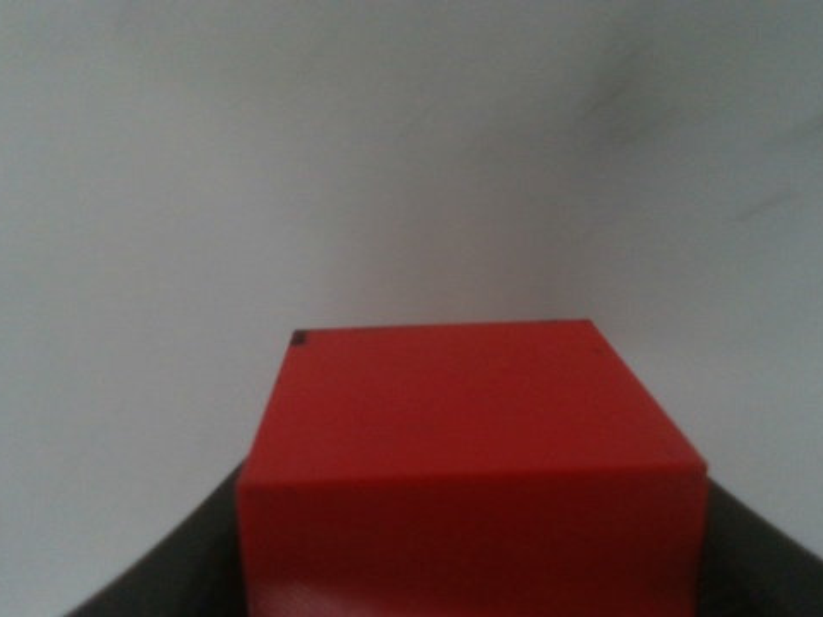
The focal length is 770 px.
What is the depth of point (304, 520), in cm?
9.2
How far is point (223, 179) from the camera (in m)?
0.159
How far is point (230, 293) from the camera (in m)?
0.166
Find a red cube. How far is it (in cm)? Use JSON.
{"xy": [468, 453], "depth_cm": 9.9}
